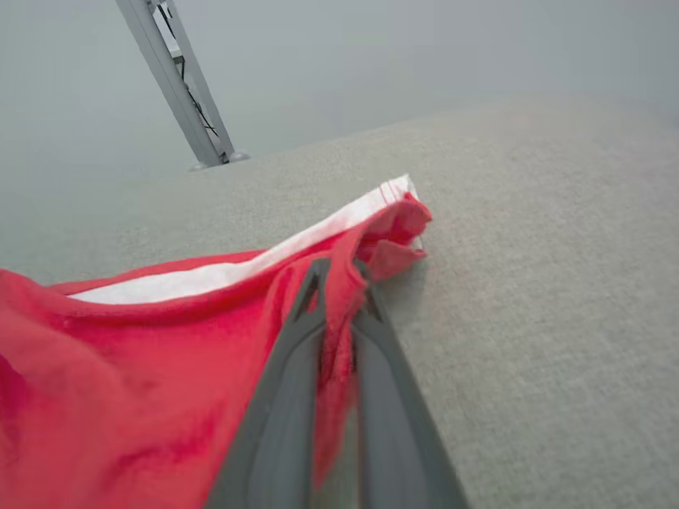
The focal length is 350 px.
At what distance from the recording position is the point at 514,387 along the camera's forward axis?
136 mm

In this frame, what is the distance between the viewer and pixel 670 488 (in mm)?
106

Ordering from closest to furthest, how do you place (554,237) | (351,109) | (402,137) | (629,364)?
1. (629,364)
2. (554,237)
3. (402,137)
4. (351,109)

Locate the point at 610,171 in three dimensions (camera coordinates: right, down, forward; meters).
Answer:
(0.180, -0.055, 0.224)

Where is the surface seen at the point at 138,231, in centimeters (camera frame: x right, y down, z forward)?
(-16.0, -1.8, 27.4)

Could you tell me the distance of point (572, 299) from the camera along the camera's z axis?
0.523 feet

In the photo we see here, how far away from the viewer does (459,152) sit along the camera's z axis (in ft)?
0.893

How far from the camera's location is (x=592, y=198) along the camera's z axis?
20.7 cm

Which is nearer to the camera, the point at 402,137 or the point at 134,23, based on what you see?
the point at 402,137

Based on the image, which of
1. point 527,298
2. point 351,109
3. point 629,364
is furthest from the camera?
point 351,109

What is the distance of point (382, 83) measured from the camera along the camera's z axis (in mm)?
593

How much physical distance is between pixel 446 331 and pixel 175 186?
0.284 metres

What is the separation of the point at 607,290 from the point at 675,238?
0.059 meters

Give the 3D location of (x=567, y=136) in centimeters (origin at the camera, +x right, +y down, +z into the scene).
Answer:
(17.7, -9.2, 26.3)

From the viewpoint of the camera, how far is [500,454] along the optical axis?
0.121 m

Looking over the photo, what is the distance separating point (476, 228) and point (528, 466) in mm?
125

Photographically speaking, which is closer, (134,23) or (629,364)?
(629,364)

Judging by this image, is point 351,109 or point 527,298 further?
point 351,109

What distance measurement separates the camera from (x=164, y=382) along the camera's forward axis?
0.501ft

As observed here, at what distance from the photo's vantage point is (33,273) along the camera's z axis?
25.8 centimetres

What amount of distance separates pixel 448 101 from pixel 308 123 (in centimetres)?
25.6

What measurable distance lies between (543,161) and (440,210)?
9.3 centimetres

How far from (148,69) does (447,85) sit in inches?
19.57
